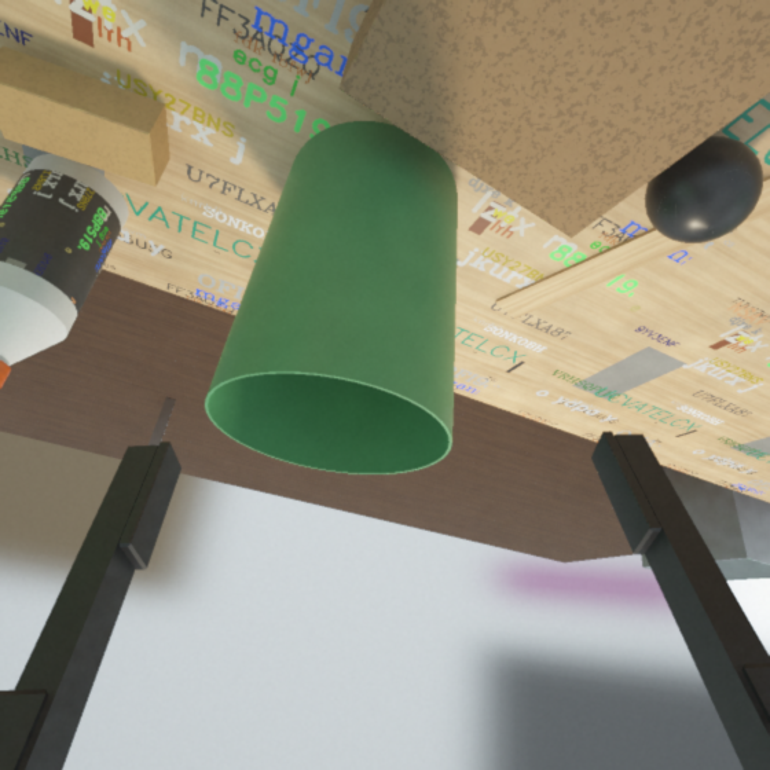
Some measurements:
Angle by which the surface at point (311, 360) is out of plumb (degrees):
1
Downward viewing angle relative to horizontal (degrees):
28
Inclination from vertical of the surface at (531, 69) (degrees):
90
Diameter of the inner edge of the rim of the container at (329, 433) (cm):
11.9
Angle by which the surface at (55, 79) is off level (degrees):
90
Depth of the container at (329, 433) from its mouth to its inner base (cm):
16.6
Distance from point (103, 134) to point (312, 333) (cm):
18.6
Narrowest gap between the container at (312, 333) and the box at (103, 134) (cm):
7.4
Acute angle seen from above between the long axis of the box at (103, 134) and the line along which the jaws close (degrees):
17
